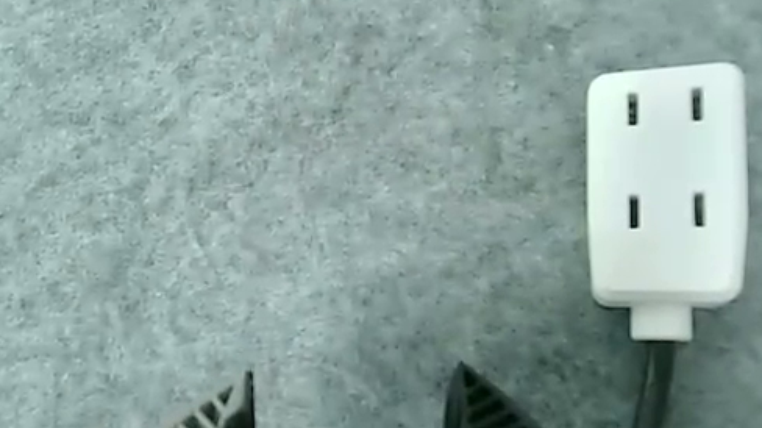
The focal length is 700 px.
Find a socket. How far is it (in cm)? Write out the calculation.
Position in the image: (664, 185)
Endpoints: (664, 67), (671, 339)
Span in pixels = √((671 - 664)² + (339 - 67)²) = 272 px
Real span ≈ 5.6 cm
Distance = focal length · real span / span in pixels = 700 · 5.6 / 272 = 14.4 cm
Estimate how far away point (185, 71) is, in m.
0.21
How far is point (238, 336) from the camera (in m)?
0.18
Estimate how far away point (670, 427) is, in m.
0.15
